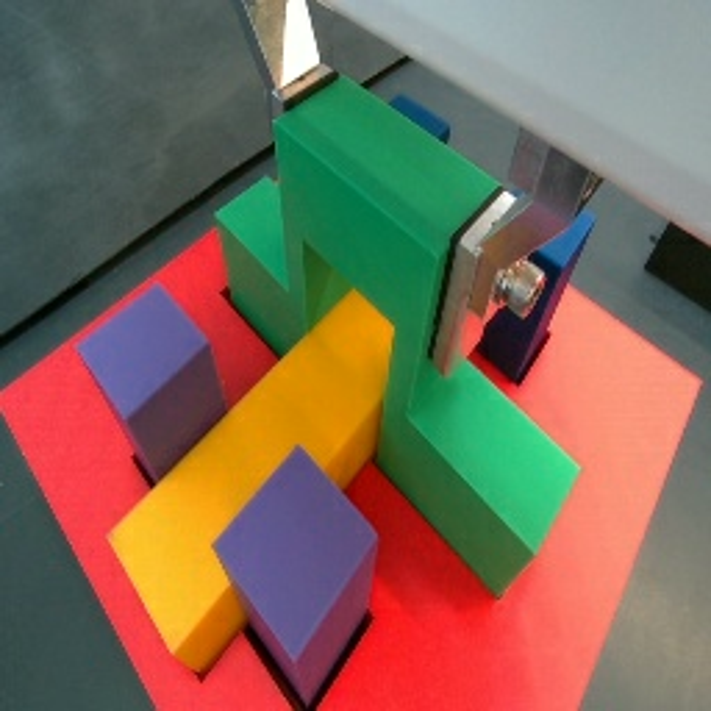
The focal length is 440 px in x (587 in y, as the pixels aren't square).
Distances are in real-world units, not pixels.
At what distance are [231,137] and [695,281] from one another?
34.7 centimetres

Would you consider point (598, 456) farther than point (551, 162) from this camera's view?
Yes

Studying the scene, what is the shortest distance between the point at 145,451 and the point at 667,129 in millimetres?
139

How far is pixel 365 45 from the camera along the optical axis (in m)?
0.414

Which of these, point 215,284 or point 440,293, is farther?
point 215,284

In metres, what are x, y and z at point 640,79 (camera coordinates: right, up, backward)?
(0.036, 0.026, -0.053)

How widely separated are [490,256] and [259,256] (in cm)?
10.7

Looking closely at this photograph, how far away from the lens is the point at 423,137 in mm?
129

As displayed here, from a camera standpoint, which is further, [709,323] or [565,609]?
[709,323]

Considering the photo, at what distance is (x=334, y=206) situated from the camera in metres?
0.126

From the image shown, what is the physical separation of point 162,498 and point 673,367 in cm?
22.6

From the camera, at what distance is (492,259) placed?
0.103m

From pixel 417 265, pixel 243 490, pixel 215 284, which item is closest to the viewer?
pixel 417 265

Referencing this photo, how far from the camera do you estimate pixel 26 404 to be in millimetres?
188

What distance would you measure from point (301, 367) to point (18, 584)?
16.4 centimetres

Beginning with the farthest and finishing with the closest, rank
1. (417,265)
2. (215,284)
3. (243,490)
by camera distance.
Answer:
(215,284) > (243,490) > (417,265)

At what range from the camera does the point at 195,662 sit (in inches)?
5.26

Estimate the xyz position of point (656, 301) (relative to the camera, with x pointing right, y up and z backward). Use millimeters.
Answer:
(216, 30, -300)

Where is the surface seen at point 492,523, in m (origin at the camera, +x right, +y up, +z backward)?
(0.045, -0.039, -0.135)

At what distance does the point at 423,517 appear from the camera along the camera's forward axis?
169 mm

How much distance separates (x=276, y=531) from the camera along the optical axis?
0.107m

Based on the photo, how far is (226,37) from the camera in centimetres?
34.0

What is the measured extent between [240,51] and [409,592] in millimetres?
332
